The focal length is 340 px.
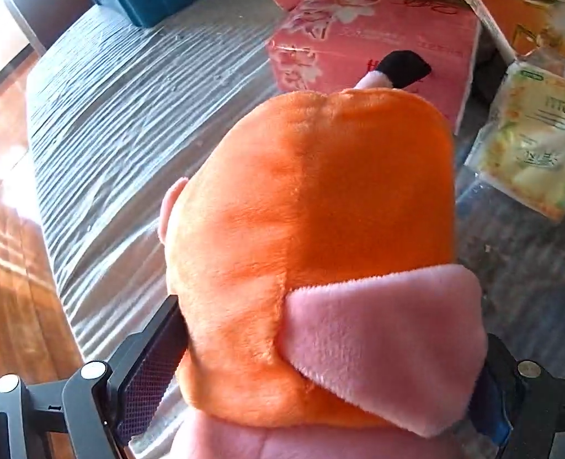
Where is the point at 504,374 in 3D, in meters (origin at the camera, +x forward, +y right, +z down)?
(0.065, 0.053, 0.038)

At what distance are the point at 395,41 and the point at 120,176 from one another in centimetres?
20.3

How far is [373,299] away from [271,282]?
25mm

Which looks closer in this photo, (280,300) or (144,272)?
(280,300)

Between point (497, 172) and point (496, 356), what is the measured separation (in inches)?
3.96

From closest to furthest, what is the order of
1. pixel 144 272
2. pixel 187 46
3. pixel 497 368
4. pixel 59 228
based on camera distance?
pixel 497 368
pixel 144 272
pixel 59 228
pixel 187 46

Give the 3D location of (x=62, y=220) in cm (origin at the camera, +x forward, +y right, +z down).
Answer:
(22.8, -17.4, -0.3)

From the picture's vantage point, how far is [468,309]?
0.07m

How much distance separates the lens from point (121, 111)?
26.5 centimetres

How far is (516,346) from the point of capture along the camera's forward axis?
4.86 inches

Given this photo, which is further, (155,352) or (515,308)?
(515,308)

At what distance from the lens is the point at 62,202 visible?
0.24m

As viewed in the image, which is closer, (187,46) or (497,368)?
(497,368)

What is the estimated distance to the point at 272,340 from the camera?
0.256 ft

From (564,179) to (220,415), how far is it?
16.8cm

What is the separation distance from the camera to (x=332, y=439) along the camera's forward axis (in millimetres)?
73

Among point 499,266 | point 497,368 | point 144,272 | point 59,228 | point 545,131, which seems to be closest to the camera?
point 497,368

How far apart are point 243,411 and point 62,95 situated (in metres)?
0.40

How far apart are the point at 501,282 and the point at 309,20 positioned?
0.18 meters

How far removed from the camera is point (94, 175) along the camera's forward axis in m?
0.24

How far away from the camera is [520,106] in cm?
12.6

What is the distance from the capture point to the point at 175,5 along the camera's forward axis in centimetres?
31.7

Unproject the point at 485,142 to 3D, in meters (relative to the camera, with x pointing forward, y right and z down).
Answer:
(0.141, 0.099, -0.041)
